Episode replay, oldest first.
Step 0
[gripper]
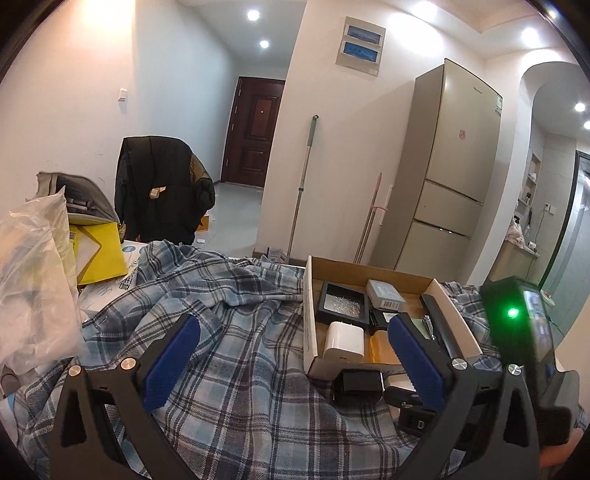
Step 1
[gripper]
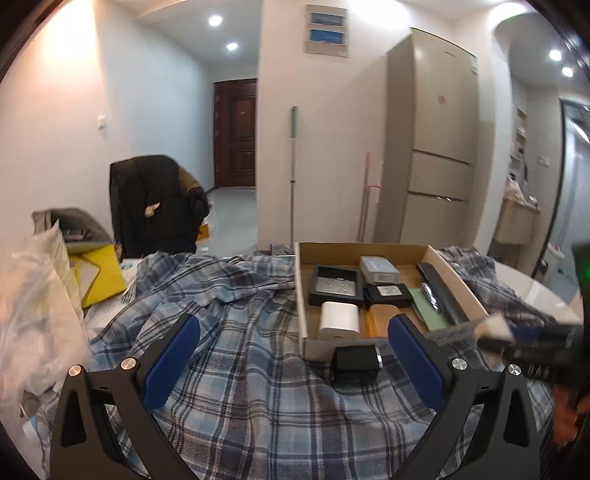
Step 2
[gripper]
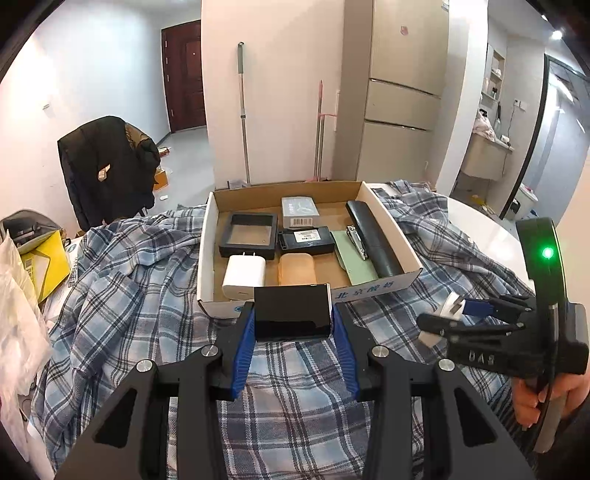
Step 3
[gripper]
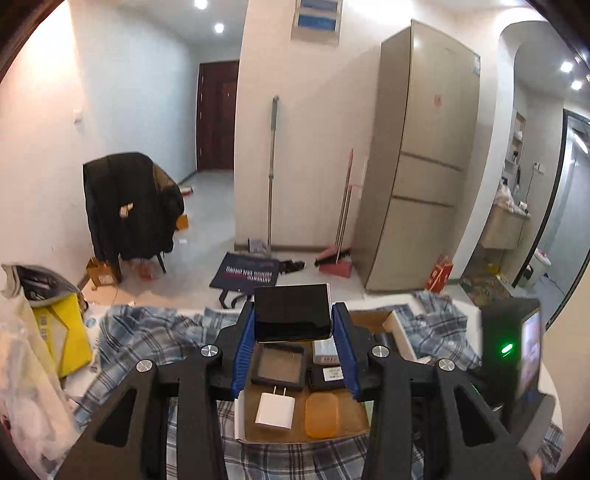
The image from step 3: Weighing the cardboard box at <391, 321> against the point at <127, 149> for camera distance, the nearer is the cardboard box at <391, 321>.
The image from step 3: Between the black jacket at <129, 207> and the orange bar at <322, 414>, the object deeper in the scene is the black jacket.
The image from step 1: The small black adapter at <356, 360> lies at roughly 17.7 cm from the camera.
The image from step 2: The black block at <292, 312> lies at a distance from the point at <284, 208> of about 20.1 cm.
